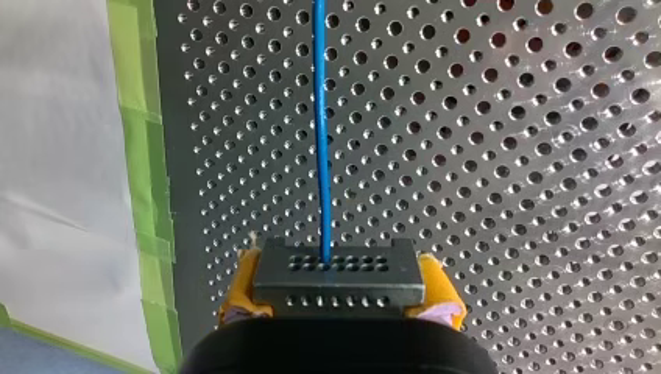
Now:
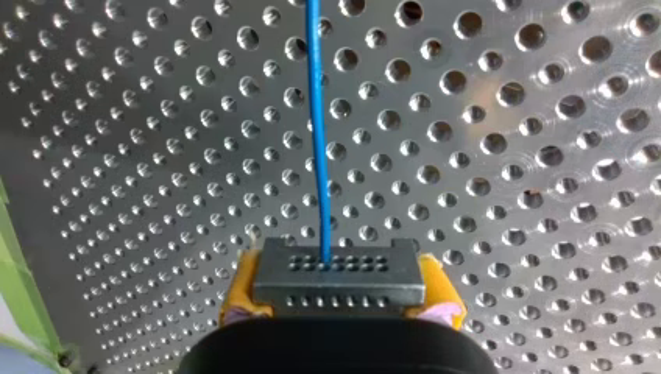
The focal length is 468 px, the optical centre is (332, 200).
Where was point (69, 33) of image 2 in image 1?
[245, 165]
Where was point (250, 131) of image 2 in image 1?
[347, 217]
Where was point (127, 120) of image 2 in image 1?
[271, 211]
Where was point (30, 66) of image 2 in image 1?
[216, 181]
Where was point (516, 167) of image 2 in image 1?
[502, 235]
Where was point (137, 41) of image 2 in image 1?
[286, 169]
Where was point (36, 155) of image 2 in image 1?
[205, 231]
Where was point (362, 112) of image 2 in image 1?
[414, 207]
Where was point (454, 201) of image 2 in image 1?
[469, 255]
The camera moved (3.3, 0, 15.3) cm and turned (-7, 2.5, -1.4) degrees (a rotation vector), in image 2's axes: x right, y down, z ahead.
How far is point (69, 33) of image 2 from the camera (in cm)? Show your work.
In image 1: (245, 165)
Lens distortion: small
Corrected for the turn = (245, 165) rotated by (7, -2.5, 1.4) degrees = (224, 104)
Parallax in x = 224 - 69 = 155 px
Pixels from centre = 224 - 332 = -108 px
Depth = (focal length * move right - pixels from centre * move ahead) / parallax = (468 * 3.3 - (-108) * 15.3) / 155 = (1544.4 - (-1652.4)) / 155 = 3196.8 / 155 = 20.6 cm
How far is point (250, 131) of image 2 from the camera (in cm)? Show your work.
In image 1: (347, 217)
Lens distortion: small
Corrected for the turn = (347, 217) rotated by (7, -2.5, 1.4) degrees = (327, 160)
Parallax in x = 327 - 250 = 77 px
Pixels from centre = 327 - 332 = -5 px
Depth = (focal length * move right - pixels from centre * move ahead) / parallax = (468 * 3.3 - (-5) * 15.3) / 77 = (1544.4 - (-76.5)) / 77 = 1620.9 / 77 = 21.1 cm
